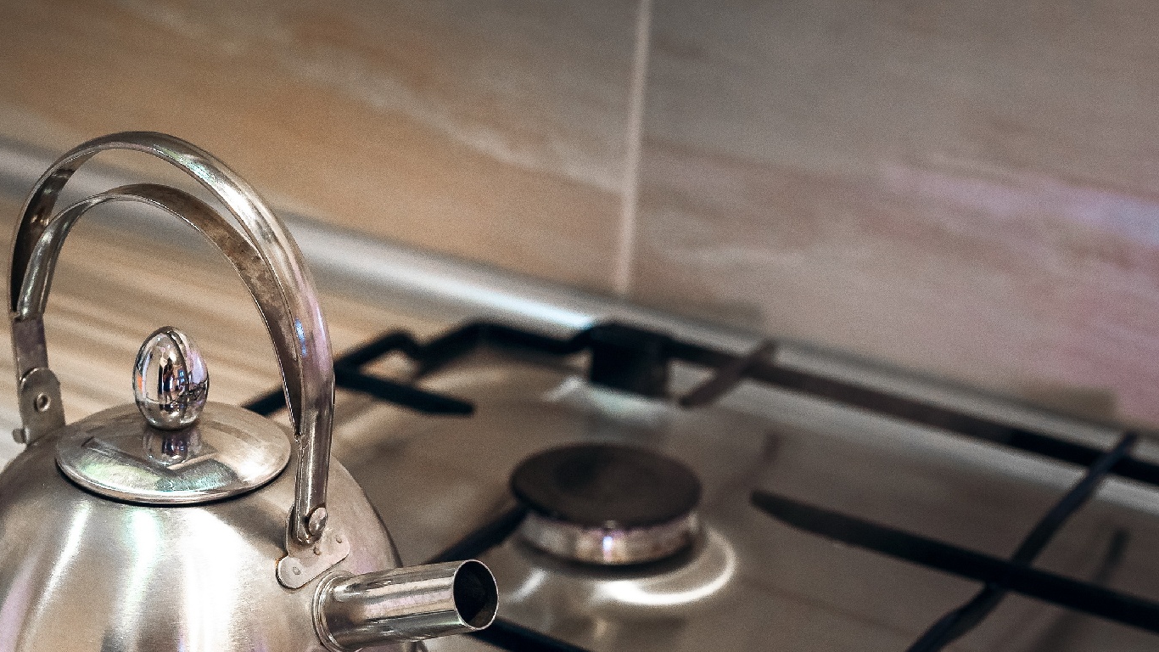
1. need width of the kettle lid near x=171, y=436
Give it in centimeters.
7.7 centimeters
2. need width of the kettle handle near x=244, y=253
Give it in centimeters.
11.9 centimeters
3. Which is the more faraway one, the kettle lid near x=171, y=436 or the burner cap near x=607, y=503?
The burner cap, by depth.
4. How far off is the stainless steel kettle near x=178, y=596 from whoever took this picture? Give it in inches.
Depth: 34.1 inches.
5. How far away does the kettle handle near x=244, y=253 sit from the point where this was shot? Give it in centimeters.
Looks like 84.8 centimeters.
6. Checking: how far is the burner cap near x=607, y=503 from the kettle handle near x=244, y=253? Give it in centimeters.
Roughly 40.5 centimeters.
